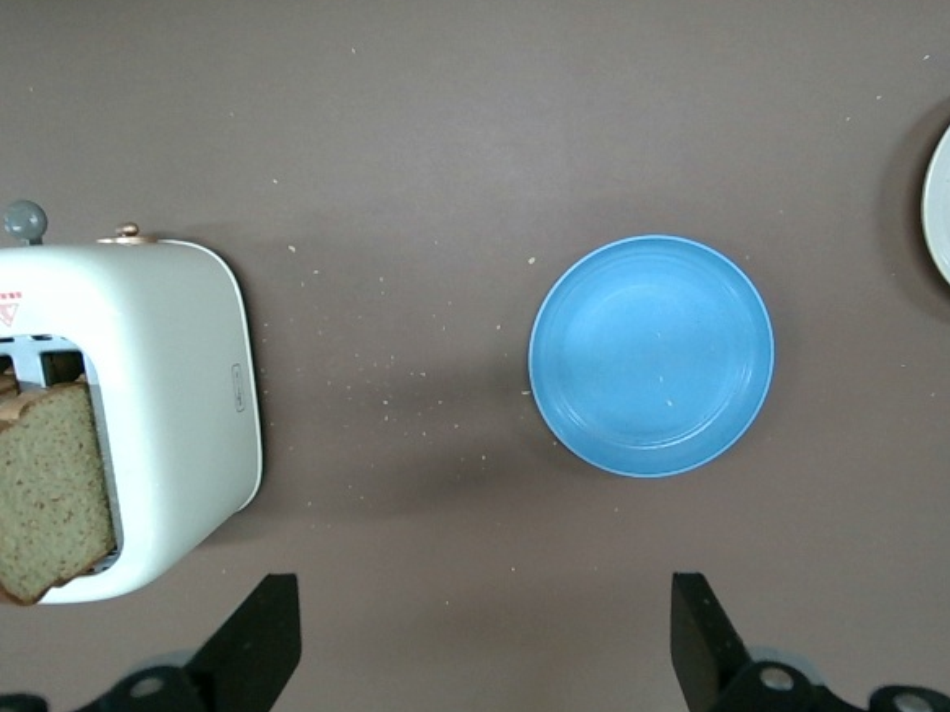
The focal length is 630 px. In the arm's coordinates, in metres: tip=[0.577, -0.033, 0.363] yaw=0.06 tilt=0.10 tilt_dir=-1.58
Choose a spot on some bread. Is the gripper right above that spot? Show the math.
Bread: at (56, 518)
Going straight down, the gripper lands at: (517, 339)
Error right in the image ≈ -0.257 m
Error up in the image ≈ -0.064 m
Image right, in the arm's axes = (cos(yaw), sin(yaw)) = (cos(0.06), sin(0.06)) = (0.998, 0.060)
Image up, in the arm's axes = (-sin(yaw), cos(yaw)) = (-0.060, 0.998)
Move = error right · image right + error up · image up = -0.257 · (0.998, 0.060) + (-0.064) · (-0.060, 0.998) = (-0.253, -0.079) m
Target = tip + move = (0.577, -0.033) + (-0.253, -0.079) = (0.324, -0.112) m
Distance to move = √((-0.253)² + (-0.079)²) = 0.265 m
Lined up (within 0.02 m)? 0.265 ≥ 0.02, so no
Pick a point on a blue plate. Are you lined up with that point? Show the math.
Blue plate: at (654, 344)
Going straight down, the gripper lands at: (517, 339)
Error right in the image ≈ 0.114 m
Error up in the image ≈ -0.006 m
Image right, in the arm's axes = (cos(yaw), sin(yaw)) = (cos(0.06), sin(0.06)) = (0.998, 0.060)
Image up, in the arm's axes = (-sin(yaw), cos(yaw)) = (-0.060, 0.998)
Move = error right · image right + error up · image up = 0.114 · (0.998, 0.060) + (-0.006) · (-0.060, 0.998) = (0.114, 0.001) m
Target = tip + move = (0.577, -0.033) + (0.114, 0.001) = (0.691, -0.032) m
Distance to move = √(0.114² + 0.001²) = 0.114 m
Lined up (within 0.02 m)? 0.114 ≥ 0.02, so no
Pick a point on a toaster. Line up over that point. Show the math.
Toaster: at (142, 312)
Going straight down, the gripper lands at: (517, 339)
Error right in the image ≈ -0.223 m
Error up in the image ≈ 0.046 m
Image right, in the arm's axes = (cos(yaw), sin(yaw)) = (cos(0.06), sin(0.06)) = (0.998, 0.060)
Image up, in the arm's axes = (-sin(yaw), cos(yaw)) = (-0.060, 0.998)
Move = error right · image right + error up · image up = -0.223 · (0.998, 0.060) + 0.046 · (-0.060, 0.998) = (-0.225, 0.033) m
Target = tip + move = (0.577, -0.033) + (-0.225, 0.033) = (0.352, 0.000) m
Distance to move = √((-0.225)² + 0.033²) = 0.227 m
Already lined up (within 0.02 m)? 0.227 ≥ 0.02, so no
